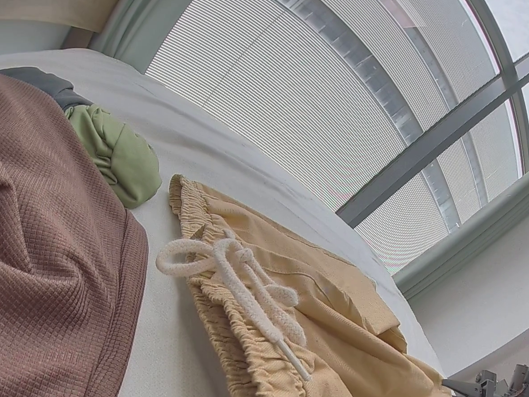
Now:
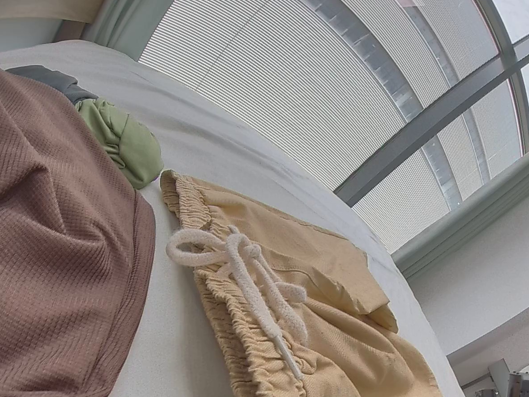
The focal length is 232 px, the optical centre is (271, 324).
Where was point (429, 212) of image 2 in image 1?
[429, 234]
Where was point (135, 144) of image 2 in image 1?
[129, 157]
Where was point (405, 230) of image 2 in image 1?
[405, 252]
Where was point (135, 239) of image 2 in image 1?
[121, 271]
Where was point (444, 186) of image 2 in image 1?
[441, 207]
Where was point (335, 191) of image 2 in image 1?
[337, 212]
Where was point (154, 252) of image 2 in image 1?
[144, 286]
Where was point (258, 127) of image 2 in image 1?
[261, 147]
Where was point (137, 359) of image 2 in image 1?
out of view
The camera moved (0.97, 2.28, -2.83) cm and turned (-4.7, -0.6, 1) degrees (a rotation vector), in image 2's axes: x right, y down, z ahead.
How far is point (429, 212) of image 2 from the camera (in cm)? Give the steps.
Same point in image 1: (429, 234)
Lens distortion: too large to triangulate
Depth by eye ≈ 145.4 cm
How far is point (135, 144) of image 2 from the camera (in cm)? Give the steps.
Same point in image 1: (129, 157)
Lens distortion: too large to triangulate
Depth by eye ≈ 17.5 cm
